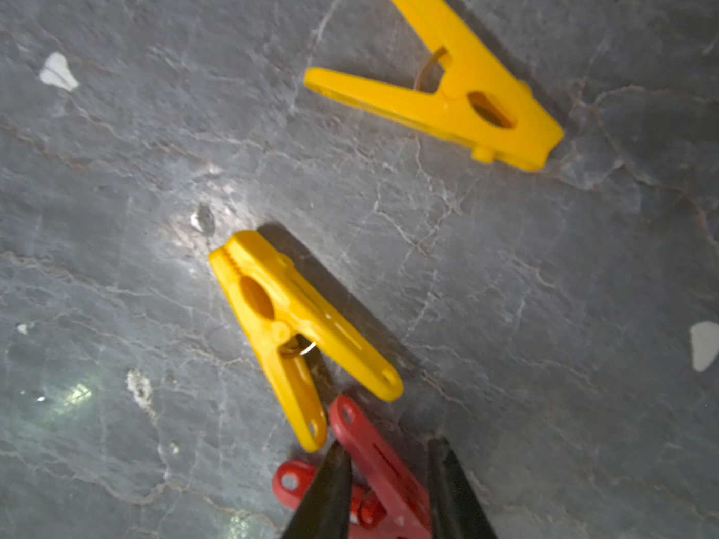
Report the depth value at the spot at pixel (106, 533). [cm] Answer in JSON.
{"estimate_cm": 12.2}
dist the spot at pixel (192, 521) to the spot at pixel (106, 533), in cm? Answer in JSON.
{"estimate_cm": 3.2}
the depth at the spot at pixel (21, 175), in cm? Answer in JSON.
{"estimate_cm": 10.4}
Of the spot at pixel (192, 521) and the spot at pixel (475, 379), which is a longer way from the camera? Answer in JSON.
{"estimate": "spot at pixel (192, 521)"}
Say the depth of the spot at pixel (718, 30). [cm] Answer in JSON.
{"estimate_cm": 7.1}
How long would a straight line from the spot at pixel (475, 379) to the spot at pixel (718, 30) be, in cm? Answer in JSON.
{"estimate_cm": 9.4}
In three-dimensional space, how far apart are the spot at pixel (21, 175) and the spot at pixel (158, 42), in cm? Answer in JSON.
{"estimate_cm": 5.4}
